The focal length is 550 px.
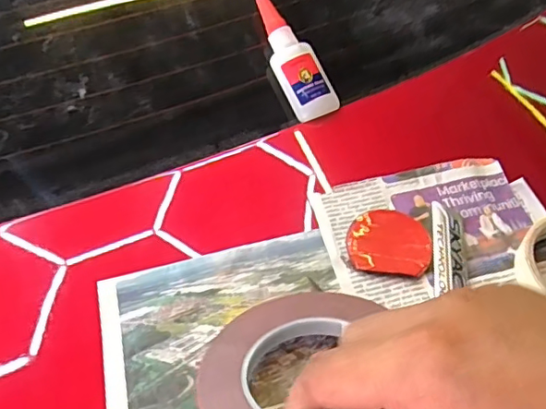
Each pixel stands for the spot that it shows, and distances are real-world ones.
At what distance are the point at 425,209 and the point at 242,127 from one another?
0.536 feet

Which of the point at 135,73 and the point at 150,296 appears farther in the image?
the point at 135,73

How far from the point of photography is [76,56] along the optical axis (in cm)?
45.6

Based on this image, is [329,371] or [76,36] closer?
[329,371]

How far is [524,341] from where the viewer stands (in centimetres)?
17.4

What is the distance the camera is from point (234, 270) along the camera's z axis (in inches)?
14.68

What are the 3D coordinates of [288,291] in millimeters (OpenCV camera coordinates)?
(10, 57, 363)

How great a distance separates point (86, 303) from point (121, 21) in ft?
0.803

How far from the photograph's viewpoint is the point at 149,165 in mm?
442

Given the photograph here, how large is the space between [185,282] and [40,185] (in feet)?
0.491

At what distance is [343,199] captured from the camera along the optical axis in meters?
0.407

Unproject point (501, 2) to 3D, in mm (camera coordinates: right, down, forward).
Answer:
(235, -208, 559)

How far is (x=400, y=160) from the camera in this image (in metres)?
2.493

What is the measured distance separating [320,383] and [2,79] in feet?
1.220

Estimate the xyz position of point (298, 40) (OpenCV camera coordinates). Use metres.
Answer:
(0.023, -0.143, 0.478)

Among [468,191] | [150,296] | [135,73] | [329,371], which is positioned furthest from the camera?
[135,73]

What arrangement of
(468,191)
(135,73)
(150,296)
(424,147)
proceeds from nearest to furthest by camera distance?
1. (150,296)
2. (468,191)
3. (135,73)
4. (424,147)

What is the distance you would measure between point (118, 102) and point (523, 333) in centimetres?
36.3

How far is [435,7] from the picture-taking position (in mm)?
540

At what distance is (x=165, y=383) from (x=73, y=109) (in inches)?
9.20

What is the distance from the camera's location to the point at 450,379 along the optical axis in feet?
0.556

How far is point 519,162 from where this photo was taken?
205.0 centimetres

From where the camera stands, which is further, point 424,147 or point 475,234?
point 424,147
